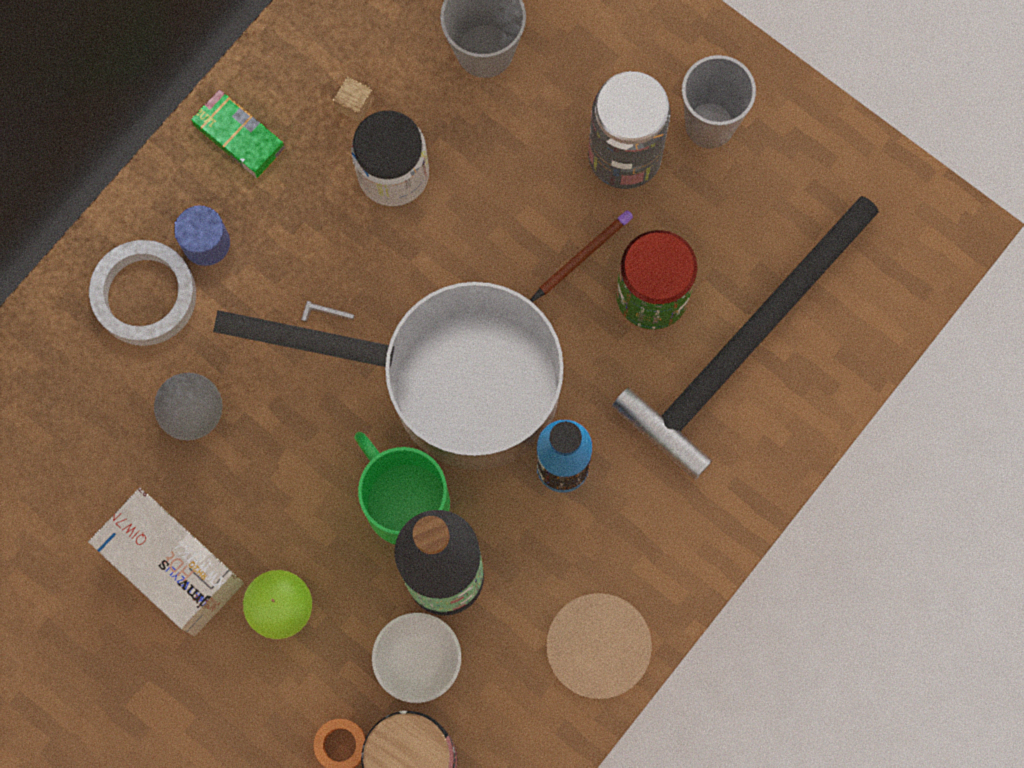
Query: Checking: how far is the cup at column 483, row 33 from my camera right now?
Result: Around 6.8 feet
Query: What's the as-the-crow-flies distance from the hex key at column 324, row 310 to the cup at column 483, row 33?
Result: Around 1.1 feet
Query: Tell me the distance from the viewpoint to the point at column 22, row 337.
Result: Around 6.6 feet
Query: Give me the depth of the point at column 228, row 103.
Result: Around 6.7 feet
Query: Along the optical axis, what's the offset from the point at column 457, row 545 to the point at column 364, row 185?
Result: Around 0.9 feet
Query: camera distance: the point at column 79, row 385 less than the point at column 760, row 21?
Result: Yes
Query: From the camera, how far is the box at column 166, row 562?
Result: Around 6.2 feet
